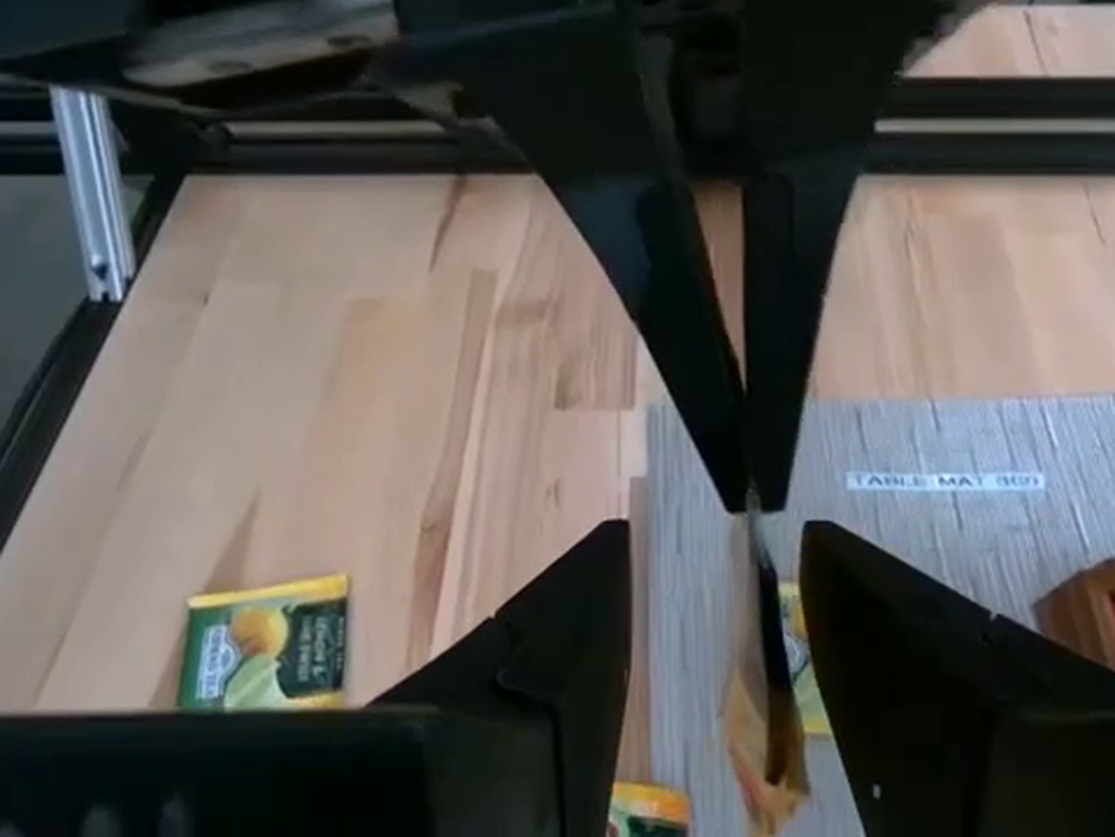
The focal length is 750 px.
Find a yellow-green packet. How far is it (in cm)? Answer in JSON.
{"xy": [263, 642], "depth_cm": 34.4}
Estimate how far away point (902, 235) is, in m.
0.46
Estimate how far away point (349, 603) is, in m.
0.35
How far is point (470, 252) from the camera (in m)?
0.47
